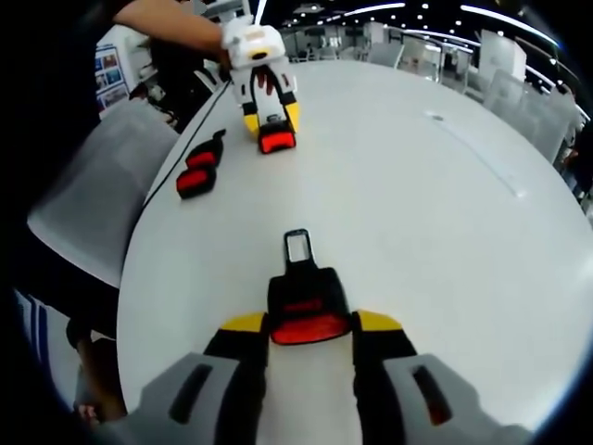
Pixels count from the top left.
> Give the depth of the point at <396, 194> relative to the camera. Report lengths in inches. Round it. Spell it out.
Eight inches.
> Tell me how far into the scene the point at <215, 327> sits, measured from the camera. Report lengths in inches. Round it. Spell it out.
Five inches.
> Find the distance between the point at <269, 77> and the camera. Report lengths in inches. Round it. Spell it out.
Ten inches.
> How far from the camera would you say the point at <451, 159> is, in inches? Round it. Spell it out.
Nine inches.
